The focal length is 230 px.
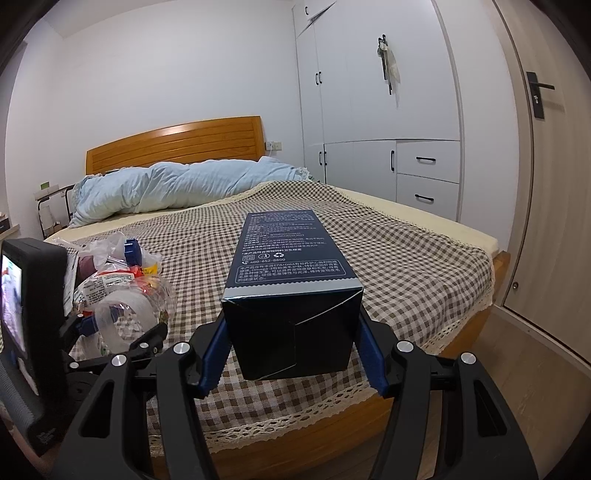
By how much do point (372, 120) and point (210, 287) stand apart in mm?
1382

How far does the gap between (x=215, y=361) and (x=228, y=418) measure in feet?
0.375

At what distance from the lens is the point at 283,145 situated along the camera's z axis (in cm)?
211.8

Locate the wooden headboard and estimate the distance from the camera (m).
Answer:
[174, 144], 1.664 m

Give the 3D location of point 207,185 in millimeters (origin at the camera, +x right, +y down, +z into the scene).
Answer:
(-362, -250, 895)

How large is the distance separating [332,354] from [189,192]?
943 millimetres

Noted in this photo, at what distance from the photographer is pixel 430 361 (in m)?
0.063

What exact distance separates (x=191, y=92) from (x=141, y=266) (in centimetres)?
208.7

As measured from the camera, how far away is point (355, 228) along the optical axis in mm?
461

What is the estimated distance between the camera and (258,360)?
0.329 ft

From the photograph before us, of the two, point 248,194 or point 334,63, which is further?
point 334,63

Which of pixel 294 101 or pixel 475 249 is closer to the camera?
pixel 475 249

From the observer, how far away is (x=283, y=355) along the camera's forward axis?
0.100 m

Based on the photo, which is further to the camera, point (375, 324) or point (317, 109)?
point (317, 109)

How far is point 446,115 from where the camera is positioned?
2.411 ft

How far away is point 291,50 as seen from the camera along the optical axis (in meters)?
1.765

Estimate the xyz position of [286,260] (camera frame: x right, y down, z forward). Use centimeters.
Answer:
(-0.3, 0.8, 11.2)

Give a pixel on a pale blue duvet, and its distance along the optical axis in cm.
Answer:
(185, 188), 87.1 cm

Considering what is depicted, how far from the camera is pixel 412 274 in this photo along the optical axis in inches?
10.75

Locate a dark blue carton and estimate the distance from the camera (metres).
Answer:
[291,313], 0.090 metres
